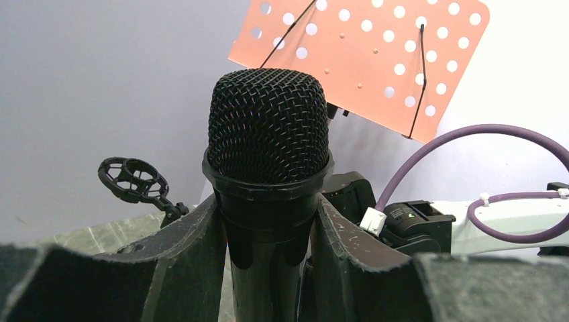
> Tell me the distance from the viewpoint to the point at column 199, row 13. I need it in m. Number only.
0.667
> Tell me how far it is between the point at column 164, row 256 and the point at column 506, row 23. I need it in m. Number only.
0.840
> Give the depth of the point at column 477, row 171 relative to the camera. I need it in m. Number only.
0.662
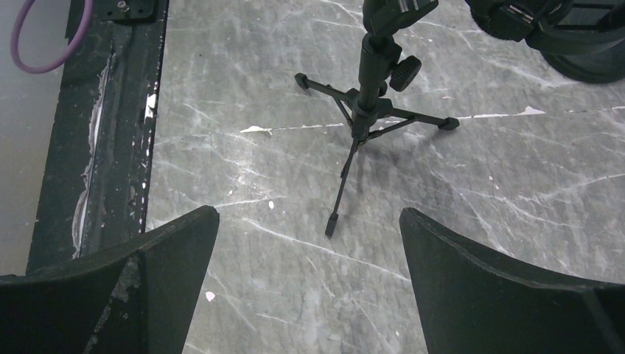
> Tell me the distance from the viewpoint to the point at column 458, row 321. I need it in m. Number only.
0.089
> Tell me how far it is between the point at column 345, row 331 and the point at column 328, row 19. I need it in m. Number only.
0.348
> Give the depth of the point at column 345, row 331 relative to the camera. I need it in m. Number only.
0.297
